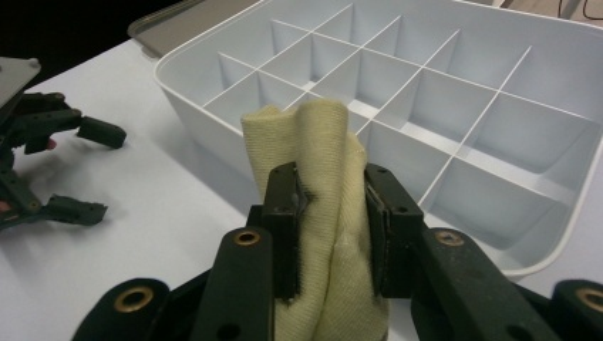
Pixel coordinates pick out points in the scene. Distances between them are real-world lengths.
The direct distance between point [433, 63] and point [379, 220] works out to 245 mm.
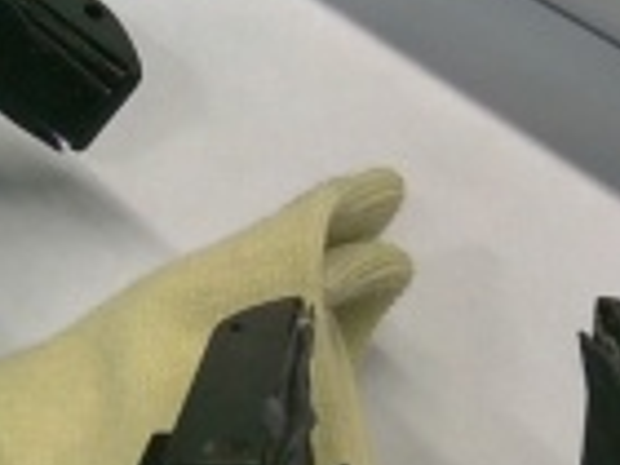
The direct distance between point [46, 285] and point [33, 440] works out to 66 mm.
